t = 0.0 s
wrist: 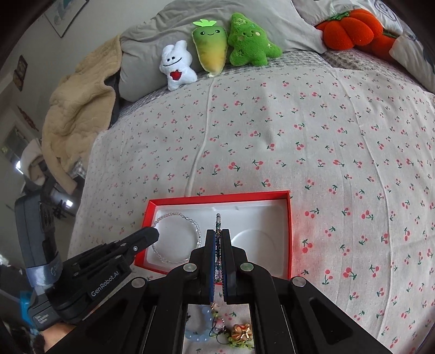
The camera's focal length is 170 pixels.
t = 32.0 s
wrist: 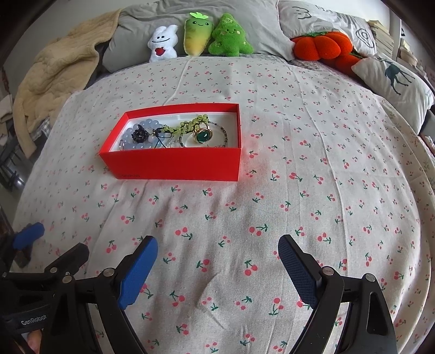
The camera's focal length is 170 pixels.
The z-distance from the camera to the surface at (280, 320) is 4.3 in.
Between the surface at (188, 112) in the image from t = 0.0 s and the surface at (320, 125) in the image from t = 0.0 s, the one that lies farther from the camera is the surface at (188, 112) in the image from t = 0.0 s.
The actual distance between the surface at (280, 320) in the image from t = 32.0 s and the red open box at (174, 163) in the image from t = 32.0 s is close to 7.7 in.
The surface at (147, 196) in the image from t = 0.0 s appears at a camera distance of 11.8 in.
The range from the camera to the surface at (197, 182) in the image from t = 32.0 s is 8.1 in.
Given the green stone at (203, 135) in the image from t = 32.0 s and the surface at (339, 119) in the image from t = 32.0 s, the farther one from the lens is the surface at (339, 119) in the image from t = 32.0 s.
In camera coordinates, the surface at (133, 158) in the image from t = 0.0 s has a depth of 15.4 in.
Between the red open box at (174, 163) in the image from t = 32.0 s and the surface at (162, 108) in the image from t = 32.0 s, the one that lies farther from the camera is the surface at (162, 108) in the image from t = 32.0 s.
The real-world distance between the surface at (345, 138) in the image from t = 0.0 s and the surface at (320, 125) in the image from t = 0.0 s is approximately 1.9 in.
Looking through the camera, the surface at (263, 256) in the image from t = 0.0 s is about 6.1 in away.
